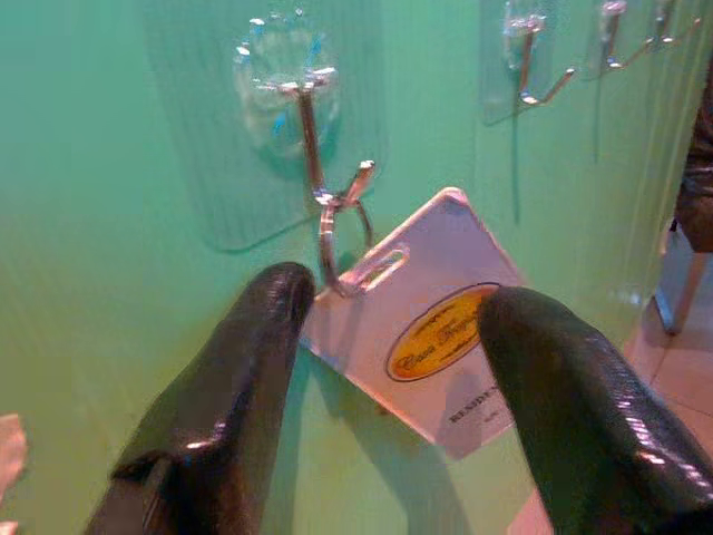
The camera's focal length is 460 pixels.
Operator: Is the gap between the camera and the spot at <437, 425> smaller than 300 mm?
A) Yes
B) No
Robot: A)
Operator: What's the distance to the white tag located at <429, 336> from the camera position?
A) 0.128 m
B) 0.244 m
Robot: A)
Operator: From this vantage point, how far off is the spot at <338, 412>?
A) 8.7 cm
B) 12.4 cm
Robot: B)
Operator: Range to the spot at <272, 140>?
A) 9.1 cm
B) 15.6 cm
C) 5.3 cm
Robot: A)
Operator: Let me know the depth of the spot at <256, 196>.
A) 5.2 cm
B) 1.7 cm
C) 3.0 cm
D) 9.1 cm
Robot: D)
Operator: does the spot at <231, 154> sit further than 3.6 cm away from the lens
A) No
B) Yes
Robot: B)
